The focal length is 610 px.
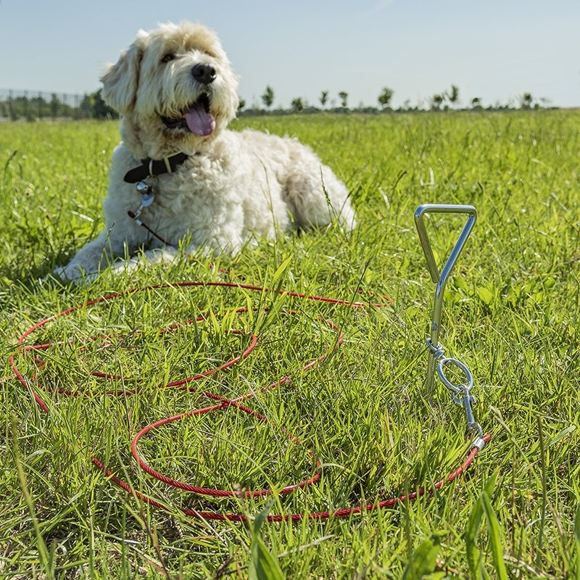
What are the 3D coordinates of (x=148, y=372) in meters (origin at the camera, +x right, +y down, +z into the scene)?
(-0.57, 0.33, 2.46)

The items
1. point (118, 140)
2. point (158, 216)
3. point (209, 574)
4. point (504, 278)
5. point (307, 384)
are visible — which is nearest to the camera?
point (209, 574)

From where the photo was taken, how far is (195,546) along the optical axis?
1.69 metres

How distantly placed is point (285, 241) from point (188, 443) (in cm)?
268

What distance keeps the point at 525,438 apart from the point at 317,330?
3.51 ft

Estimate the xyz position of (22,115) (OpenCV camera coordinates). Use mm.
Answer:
(-32823, -21422, 74938)

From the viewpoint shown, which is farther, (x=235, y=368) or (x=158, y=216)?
(x=158, y=216)

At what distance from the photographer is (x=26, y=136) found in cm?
1588

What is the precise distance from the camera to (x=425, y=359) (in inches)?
99.0

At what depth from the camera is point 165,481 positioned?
1793 mm

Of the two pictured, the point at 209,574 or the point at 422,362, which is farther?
the point at 422,362

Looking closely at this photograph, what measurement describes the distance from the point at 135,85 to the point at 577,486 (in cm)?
387

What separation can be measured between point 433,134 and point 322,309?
787 cm

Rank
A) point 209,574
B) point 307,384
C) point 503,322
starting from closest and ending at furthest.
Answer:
point 209,574 → point 307,384 → point 503,322

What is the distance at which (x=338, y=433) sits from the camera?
2021 millimetres

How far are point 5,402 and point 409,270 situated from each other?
8.04 feet

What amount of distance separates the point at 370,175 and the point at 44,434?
4970mm

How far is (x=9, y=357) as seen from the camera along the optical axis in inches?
102

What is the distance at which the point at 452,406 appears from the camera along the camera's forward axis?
2.18 metres

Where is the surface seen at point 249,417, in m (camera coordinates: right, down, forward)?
(-0.15, 0.47, 2.22)

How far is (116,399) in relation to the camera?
2.16m

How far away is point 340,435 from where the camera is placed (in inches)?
79.7
